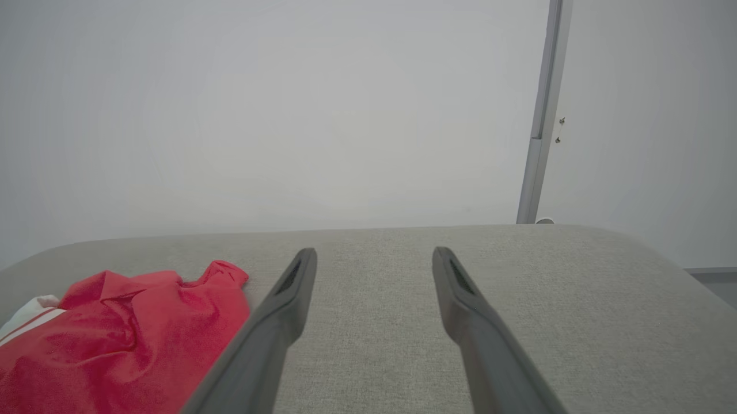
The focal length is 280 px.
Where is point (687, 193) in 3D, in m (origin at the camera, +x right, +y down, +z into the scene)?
(0.741, -0.032, 0.634)

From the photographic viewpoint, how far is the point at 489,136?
0.56 meters

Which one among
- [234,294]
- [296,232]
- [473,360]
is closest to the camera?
[473,360]

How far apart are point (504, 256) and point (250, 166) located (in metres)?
0.51

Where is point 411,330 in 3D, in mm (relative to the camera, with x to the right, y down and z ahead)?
(40, 116, 266)

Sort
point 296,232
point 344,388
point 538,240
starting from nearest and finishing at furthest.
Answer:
point 344,388
point 538,240
point 296,232

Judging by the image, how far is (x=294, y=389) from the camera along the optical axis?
8.90 inches

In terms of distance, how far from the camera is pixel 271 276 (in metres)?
0.35

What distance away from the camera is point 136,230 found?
67.9 centimetres

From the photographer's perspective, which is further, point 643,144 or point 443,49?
point 643,144

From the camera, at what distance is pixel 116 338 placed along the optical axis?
225mm

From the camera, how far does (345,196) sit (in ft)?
2.04

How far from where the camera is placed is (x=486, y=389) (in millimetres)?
62

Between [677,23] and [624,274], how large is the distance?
0.55 m

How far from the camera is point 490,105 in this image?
21.07 inches

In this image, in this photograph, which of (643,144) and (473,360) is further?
(643,144)

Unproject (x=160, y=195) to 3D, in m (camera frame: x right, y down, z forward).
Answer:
(-0.469, -0.025, 0.638)

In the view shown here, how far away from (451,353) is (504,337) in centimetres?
20.1

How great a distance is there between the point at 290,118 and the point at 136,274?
1.179 ft

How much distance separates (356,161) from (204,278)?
35.6 centimetres

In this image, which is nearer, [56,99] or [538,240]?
[538,240]

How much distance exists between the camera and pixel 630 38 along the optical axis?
20.36 inches

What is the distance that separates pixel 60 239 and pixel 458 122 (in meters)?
1.00
